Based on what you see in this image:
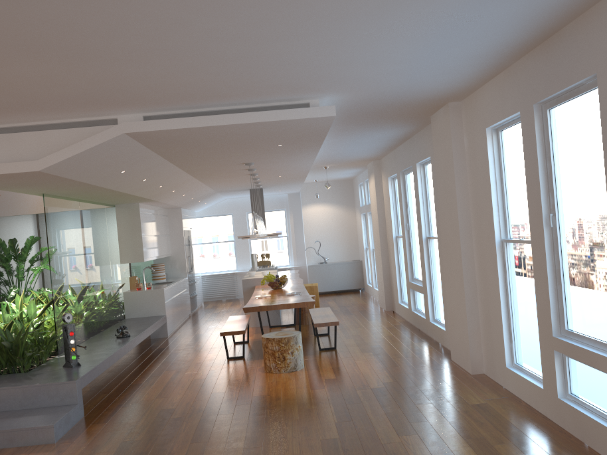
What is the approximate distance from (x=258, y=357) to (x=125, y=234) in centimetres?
362

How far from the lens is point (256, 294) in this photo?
8550mm

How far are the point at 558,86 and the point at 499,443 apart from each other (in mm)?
2429

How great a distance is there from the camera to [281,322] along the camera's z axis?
1029 cm

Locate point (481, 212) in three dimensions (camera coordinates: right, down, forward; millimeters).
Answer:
(1667, -137, 5538)

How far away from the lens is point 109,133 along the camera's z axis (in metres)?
4.97

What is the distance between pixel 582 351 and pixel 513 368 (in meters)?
1.36

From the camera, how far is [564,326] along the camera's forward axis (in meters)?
4.19

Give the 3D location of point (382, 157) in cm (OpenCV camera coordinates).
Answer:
(135, -121, 1012)

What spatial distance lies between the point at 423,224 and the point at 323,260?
6691 mm

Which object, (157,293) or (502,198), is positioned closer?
(502,198)

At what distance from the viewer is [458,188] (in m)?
5.84

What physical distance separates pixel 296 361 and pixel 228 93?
3272mm

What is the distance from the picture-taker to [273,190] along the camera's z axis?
13198mm

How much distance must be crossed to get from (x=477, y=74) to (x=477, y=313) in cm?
237

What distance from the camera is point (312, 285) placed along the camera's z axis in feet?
40.7

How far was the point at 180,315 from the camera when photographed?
1105cm

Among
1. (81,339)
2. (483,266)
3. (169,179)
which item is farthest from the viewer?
(169,179)

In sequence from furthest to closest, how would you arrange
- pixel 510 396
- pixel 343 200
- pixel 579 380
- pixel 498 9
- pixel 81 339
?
pixel 343 200, pixel 81 339, pixel 510 396, pixel 579 380, pixel 498 9

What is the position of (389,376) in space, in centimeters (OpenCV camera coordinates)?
(89, 153, 605)

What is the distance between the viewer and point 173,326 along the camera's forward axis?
10.3m

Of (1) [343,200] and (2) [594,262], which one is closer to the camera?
(2) [594,262]

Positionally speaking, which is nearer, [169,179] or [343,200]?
[169,179]
